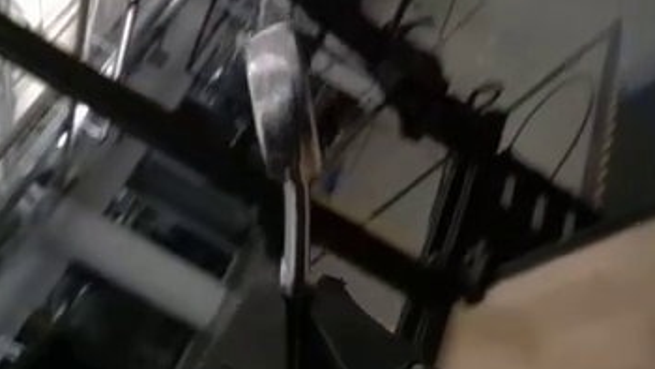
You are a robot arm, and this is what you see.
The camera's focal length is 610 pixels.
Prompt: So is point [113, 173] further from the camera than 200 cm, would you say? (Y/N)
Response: Y.

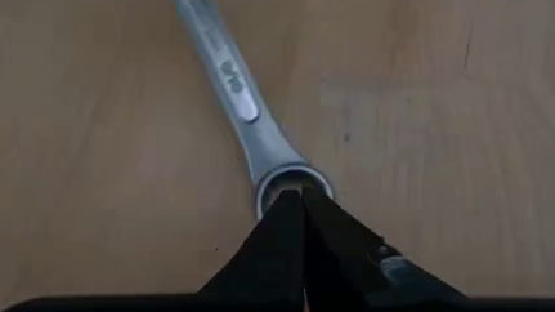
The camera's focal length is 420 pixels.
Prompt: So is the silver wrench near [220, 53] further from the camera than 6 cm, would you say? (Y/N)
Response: Y.

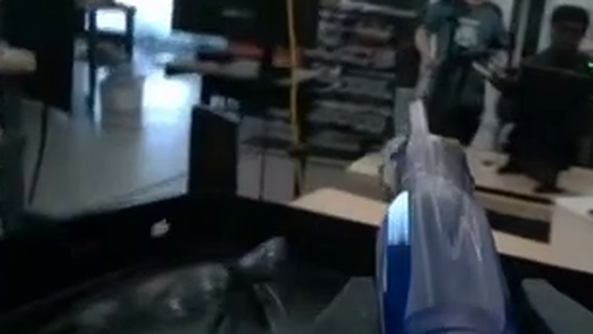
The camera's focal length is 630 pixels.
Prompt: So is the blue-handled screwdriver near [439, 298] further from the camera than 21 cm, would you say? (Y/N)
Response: N.

